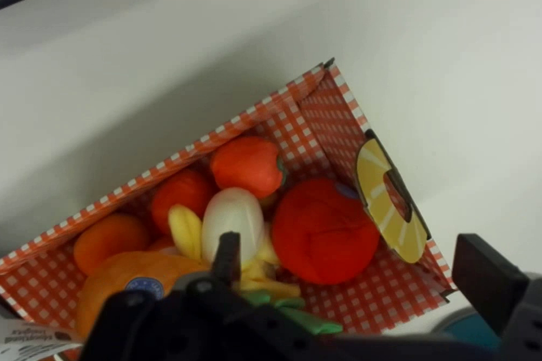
How wide do my fingers need to spread to hold the roundish red fruit? (Unit: cm) A rough figure will do.
8
what is distance of the red checkered basket to the camera
(Unit: cm) A rough figure will do.
25
What's the distance between the roundish red fruit at [324, 232] and the red checkered basket at [343, 119]? (Unit: cm) A rough figure will do.
8
